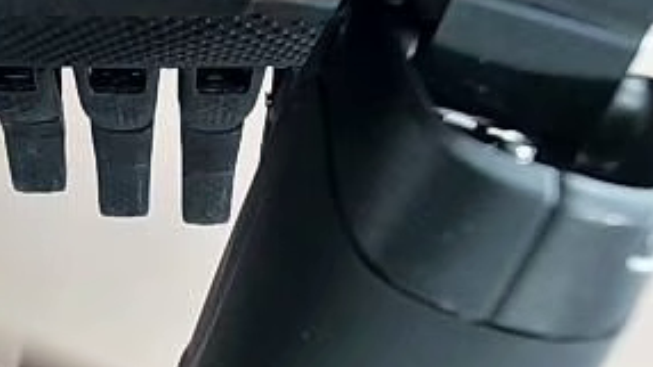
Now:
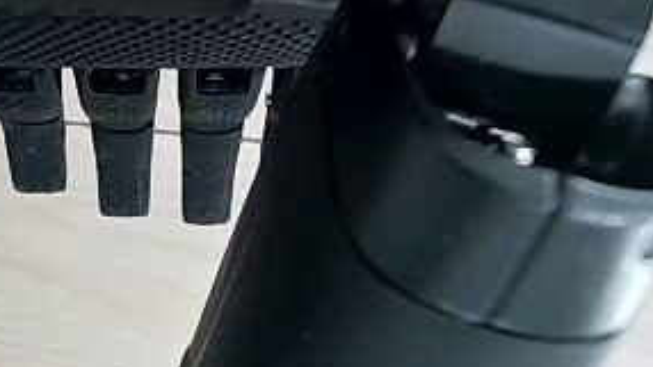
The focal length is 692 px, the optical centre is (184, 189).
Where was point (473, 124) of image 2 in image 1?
on the gripper
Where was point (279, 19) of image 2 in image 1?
on the gripper
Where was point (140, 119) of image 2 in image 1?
on the gripper
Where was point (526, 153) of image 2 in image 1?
on the gripper
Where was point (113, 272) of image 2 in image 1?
hidden
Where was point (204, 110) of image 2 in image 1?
on the gripper
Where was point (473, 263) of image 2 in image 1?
on the gripper
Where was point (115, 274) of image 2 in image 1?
hidden
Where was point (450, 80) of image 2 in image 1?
on the gripper
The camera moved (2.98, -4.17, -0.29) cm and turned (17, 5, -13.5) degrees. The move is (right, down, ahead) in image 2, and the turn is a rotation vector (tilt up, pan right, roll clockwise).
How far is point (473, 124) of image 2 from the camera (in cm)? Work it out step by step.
In image 1: it moves with the camera, so can't triangulate
Estimated depth ≈ 6.1 cm
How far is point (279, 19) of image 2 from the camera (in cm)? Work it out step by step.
In image 1: it moves with the camera, so can't triangulate
Estimated depth ≈ 9.3 cm
